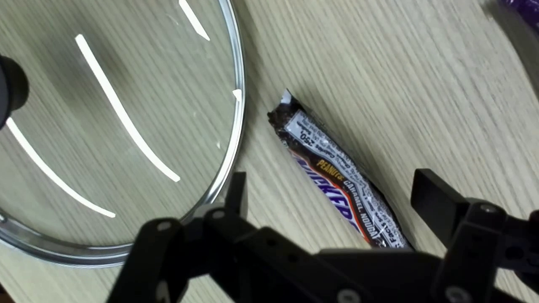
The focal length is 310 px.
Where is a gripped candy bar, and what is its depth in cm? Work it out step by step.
Location: (326, 163)
Opposite edges: (323, 191), (354, 164)
Apparent size = sqrt((354 - 323)^2 + (191 - 164)^2) = 41 px
Physical size ≈ 2.4 cm
Distance from the camera = focal length * physical size / apparent size = 310 * 2.4 / 41 = 18.1 cm
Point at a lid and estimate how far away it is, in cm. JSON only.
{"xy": [120, 134], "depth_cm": 22.2}
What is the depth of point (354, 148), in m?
0.197
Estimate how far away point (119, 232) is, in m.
0.239
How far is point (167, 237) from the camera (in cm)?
10.2
